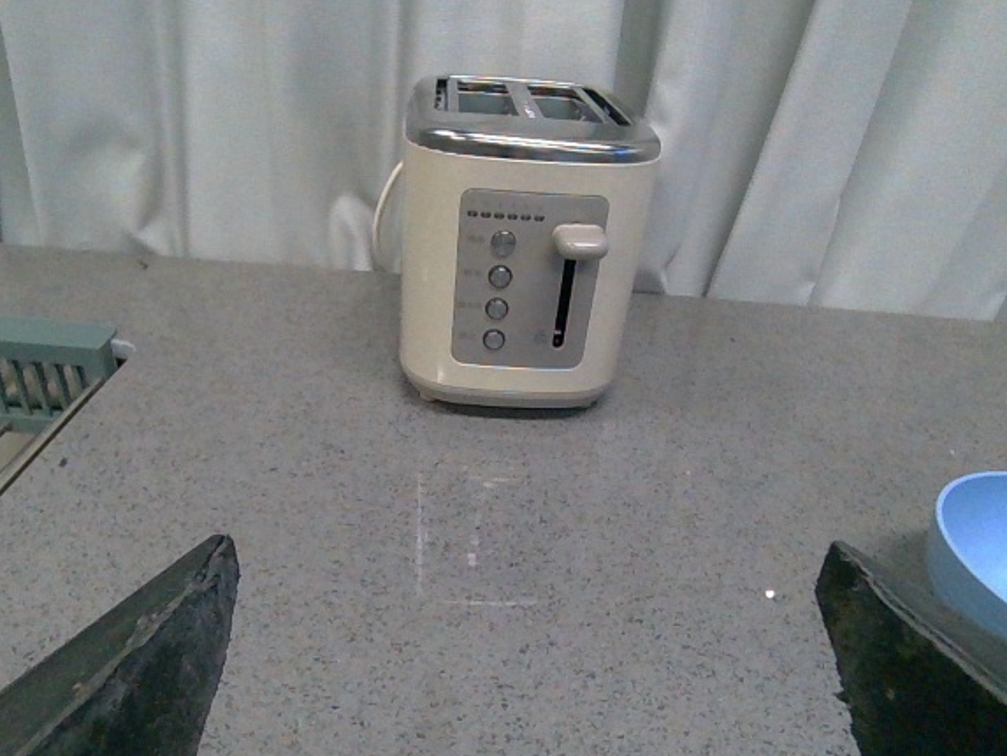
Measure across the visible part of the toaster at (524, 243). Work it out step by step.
Actual size ≈ 14.5 cm
Edges: (403, 236), (640, 250)
Apparent size = √((640 - 403)² + (250 - 236)²) = 237 px
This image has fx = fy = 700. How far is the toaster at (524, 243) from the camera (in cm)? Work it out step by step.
Depth = focal length × actual size / apparent size = 700 × 14.5 / 237 = 42.8 cm
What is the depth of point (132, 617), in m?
0.078
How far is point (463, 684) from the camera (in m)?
0.304
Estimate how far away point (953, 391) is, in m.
0.570
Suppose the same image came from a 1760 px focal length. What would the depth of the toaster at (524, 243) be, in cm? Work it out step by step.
Depth = focal length × actual size / apparent size = 1760 × 14.5 / 237 = 107.7 cm
